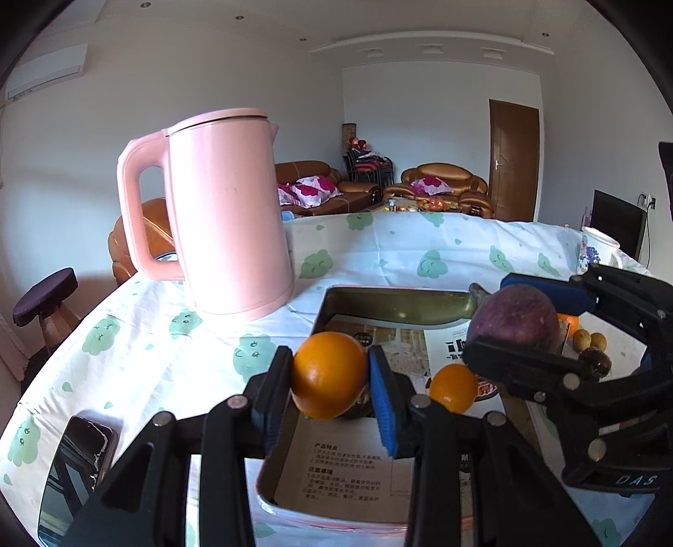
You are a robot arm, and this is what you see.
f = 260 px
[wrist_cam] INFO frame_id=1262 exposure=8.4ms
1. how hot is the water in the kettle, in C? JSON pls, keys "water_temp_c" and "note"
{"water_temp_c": null, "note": "can't tell from the photo, neither the water nor a temperature reading is visible"}
2. The smaller orange at <452, 387> vs the purple fruit at <513, 317>: is the first one farther from the camera? Return a boolean.
true
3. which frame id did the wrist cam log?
1262
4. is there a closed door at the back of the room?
Yes, a brown one
5. camera to the tall pink kettle at <227, 214> distance pls
Maybe 23.1 cm.
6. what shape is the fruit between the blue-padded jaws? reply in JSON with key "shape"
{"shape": "round"}
